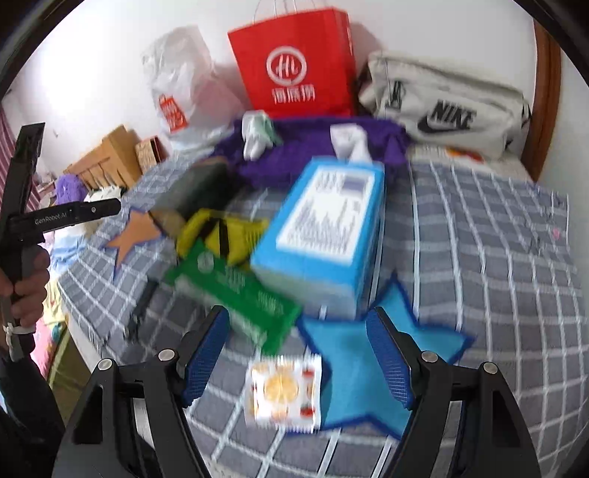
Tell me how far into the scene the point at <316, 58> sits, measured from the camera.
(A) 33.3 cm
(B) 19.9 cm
A
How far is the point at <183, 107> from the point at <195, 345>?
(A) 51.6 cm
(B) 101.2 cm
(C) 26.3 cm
A
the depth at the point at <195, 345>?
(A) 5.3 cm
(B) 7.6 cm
B
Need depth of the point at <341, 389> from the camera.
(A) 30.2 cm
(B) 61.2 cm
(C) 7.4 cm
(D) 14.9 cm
D
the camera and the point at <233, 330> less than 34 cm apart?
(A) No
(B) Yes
B
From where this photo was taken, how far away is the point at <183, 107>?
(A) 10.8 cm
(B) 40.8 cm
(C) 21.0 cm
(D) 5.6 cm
B
